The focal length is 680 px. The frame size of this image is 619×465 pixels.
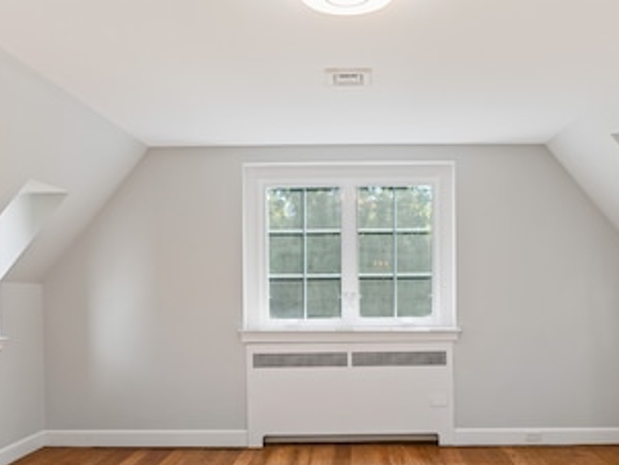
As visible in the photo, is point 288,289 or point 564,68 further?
point 288,289

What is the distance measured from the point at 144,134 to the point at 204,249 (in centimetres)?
94

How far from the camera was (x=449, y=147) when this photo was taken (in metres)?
5.22

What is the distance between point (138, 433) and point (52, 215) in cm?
174

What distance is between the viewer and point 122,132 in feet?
15.7

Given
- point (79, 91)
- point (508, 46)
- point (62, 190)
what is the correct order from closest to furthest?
1. point (508, 46)
2. point (79, 91)
3. point (62, 190)

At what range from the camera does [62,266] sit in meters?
5.28

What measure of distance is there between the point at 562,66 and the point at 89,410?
405 cm

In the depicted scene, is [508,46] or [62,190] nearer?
[508,46]

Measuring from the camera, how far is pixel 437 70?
349 centimetres

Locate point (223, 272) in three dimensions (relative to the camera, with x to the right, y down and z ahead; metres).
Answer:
(-0.65, 0.32, 5.19)

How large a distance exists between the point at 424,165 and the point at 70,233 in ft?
8.83

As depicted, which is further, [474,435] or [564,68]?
[474,435]

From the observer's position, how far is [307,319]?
5.30m

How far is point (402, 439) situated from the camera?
16.6 ft

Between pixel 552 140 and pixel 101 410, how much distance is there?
392 centimetres

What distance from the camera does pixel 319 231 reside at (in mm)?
5358

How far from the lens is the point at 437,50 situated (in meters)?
3.21

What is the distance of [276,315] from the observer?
5325mm

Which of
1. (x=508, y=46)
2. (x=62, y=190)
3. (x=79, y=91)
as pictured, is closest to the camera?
(x=508, y=46)

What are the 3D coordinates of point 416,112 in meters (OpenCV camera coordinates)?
(0.67, -0.73, 4.28)

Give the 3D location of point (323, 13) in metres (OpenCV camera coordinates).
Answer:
(0.06, -0.86, 2.79)

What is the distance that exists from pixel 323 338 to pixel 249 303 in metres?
0.66
